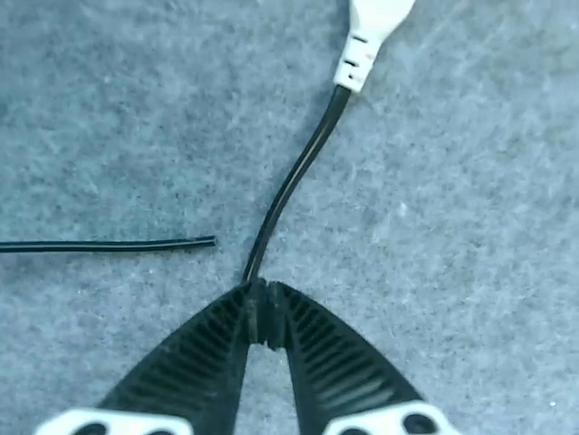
1. Give an estimate of the distance between the surface at (23,24) and the surface at (474,311). Tell me briefly.
About 7.0 inches.
2. How far off is the surface at (308,135) from whoever took this picture? Tell me briefly.
Roughly 5.3 inches from the viewpoint.
3. What is the Euclidean distance between the surface at (308,135) and the surface at (330,285)? Tell me briefly.
~2.1 inches
4. Roughly how far is the surface at (57,401) from the surface at (442,146) in the actual scene? Tell me briefly.
Straight line: 6.5 inches.
5. Estimate the camera's range to the surface at (330,285). Tell me briefly.
Somewhere near 5.7 inches.
